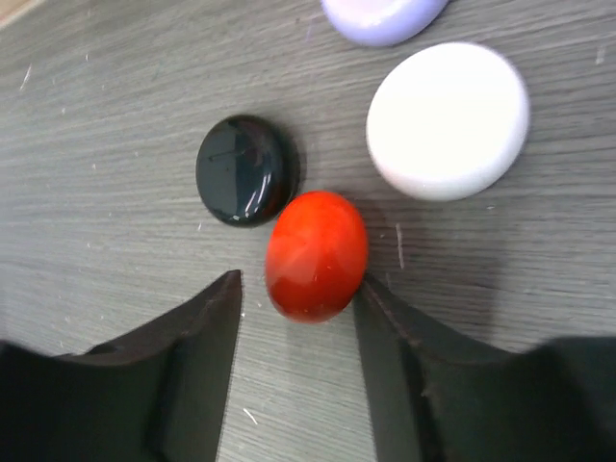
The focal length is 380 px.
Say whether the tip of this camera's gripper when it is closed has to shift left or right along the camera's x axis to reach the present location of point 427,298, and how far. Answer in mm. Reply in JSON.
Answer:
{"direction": "right", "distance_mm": 48}

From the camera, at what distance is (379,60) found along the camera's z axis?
5.62 inches

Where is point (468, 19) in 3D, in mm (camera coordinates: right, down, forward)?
(56, -73, 126)

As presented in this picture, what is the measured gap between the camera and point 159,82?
8.14 inches

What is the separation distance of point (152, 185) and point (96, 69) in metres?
0.09

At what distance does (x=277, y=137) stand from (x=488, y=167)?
8.0 cm

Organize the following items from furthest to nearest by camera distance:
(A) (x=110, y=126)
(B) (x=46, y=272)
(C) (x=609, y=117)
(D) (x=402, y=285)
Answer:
(B) (x=46, y=272), (A) (x=110, y=126), (D) (x=402, y=285), (C) (x=609, y=117)

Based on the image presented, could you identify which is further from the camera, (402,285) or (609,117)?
(402,285)

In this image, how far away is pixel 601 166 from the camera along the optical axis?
0.361ft

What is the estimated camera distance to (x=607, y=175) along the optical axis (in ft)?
0.36

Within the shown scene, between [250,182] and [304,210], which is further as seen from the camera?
[250,182]

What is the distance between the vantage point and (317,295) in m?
0.12

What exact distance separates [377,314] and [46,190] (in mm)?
279

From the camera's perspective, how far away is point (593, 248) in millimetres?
112

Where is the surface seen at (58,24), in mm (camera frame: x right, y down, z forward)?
(-168, -145, 257)

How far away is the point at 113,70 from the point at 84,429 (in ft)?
0.77

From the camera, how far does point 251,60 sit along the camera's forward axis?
0.570ft

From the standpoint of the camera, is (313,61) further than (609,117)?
Yes

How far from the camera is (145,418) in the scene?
0.06 metres

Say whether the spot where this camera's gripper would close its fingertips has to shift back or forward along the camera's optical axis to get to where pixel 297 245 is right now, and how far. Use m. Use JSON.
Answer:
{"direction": "back", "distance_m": 0.025}

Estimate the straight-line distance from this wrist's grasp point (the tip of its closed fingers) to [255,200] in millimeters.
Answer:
36

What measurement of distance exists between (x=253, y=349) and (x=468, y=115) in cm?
13.6

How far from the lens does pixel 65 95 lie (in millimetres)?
257

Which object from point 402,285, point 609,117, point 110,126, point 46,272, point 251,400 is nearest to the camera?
point 609,117

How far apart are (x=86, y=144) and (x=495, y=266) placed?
0.25 metres

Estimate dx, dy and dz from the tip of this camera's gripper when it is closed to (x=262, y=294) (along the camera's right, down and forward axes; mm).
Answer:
(-17, 10, 28)

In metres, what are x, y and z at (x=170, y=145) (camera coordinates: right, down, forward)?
(-0.072, -0.049, 0.205)
